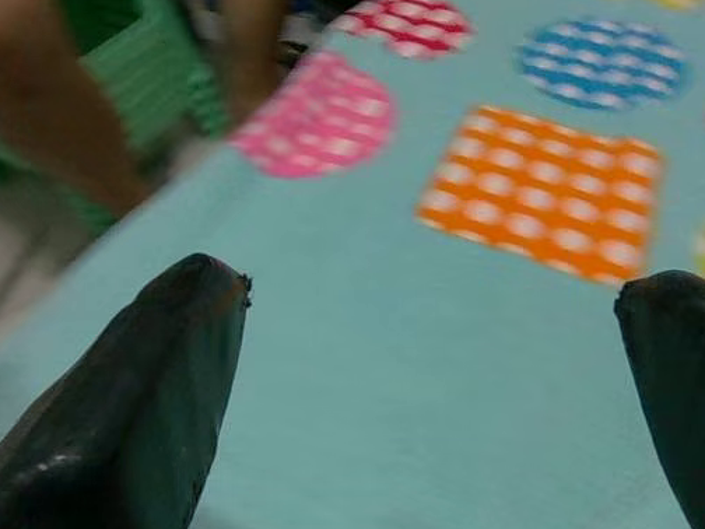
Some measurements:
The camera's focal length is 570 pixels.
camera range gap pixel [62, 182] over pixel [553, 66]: 29.8 centimeters.
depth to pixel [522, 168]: 37.0 centimeters.
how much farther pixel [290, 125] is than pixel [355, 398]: 13.9 centimeters.
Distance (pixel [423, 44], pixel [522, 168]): 17.4 centimeters.
